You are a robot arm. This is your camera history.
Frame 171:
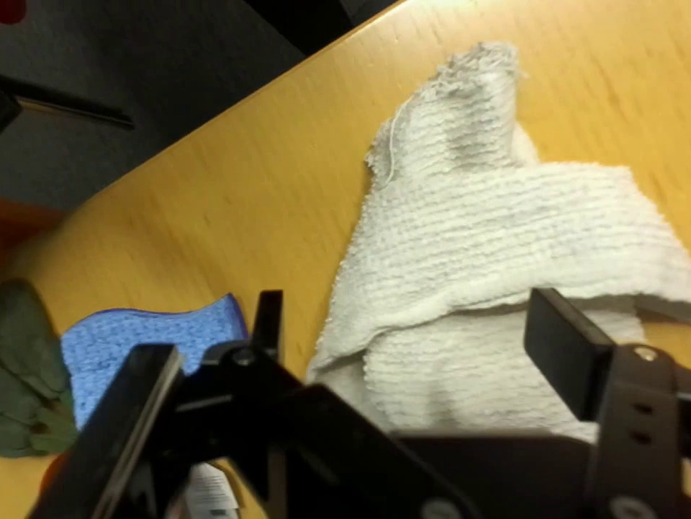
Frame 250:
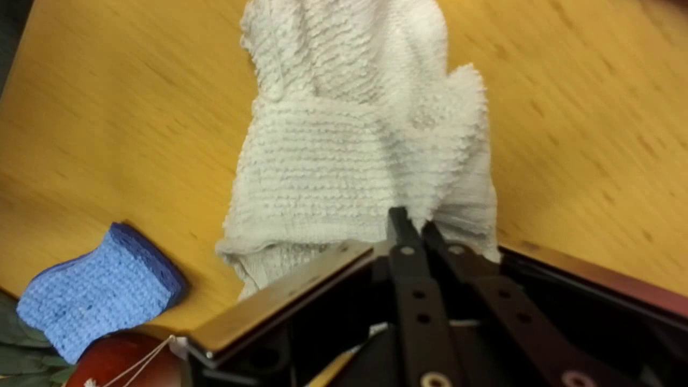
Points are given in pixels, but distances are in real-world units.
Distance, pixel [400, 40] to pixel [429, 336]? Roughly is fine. About 136 mm, straight-line.
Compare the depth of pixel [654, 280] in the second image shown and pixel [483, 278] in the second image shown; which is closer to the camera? Pixel [483, 278] in the second image shown is nearer.
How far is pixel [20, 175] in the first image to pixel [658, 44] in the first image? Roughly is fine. The distance is about 1344 mm.
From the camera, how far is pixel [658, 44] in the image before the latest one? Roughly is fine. About 254 mm from the camera.
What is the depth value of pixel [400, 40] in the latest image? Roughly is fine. The depth is 174 mm.
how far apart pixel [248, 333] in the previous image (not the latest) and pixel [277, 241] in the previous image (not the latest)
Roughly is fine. That's roughly 174 mm.
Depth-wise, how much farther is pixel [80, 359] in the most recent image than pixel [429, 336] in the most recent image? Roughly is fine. That's about 210 mm.
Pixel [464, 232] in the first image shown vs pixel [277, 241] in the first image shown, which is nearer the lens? It looks like pixel [464, 232] in the first image shown is nearer.
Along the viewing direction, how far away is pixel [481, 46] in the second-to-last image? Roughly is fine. It's 261 mm away.
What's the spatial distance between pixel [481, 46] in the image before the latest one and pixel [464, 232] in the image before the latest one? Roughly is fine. Around 95 mm, point to point.
